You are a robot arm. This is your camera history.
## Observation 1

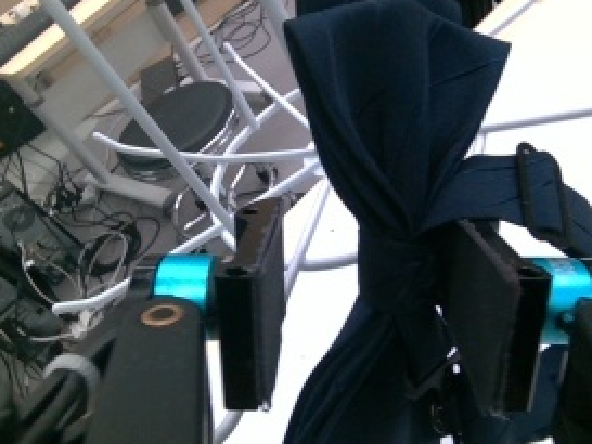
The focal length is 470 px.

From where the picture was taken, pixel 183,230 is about 1.5 metres away.
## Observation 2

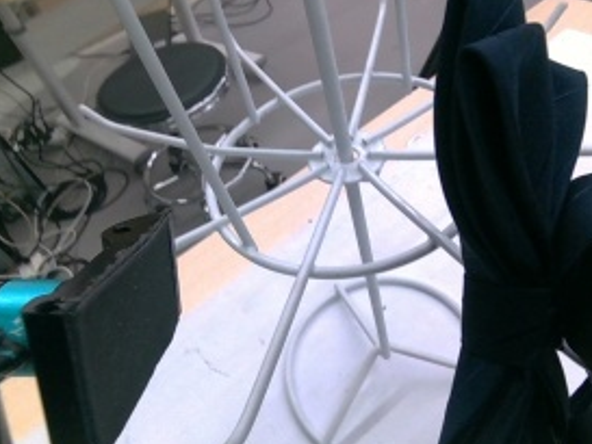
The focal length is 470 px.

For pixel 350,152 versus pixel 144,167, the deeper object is pixel 144,167.
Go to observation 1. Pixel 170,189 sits 1.7 metres from the camera.
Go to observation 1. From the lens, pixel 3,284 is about 1.3 metres away.
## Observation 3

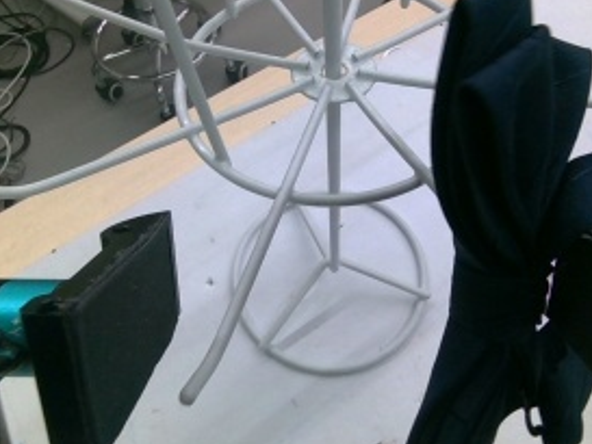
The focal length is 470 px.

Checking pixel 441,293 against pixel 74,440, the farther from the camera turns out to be pixel 441,293.
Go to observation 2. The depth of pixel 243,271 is 0.4 metres.
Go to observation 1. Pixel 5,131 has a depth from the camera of 2.4 metres.
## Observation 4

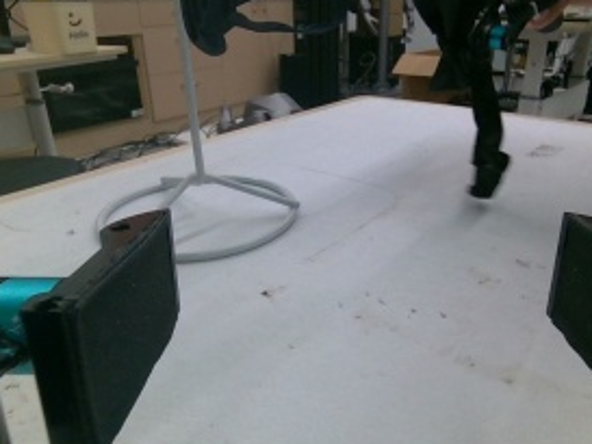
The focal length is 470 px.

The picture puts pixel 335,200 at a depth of 0.4 metres.
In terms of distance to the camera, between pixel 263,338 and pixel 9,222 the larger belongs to pixel 9,222.
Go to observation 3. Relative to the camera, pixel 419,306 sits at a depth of 0.3 metres.
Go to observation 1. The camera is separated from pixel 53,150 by 2.3 metres.
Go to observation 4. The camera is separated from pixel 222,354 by 0.2 metres.
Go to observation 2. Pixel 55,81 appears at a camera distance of 1.6 metres.
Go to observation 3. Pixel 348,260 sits 0.3 metres from the camera.
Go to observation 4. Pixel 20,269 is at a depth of 0.3 metres.
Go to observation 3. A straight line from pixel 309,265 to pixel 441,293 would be 0.1 metres long.
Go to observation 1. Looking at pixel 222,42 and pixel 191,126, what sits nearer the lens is pixel 191,126.
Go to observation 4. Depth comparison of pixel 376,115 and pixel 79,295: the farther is pixel 376,115.
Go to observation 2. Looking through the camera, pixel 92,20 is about 1.6 metres away.
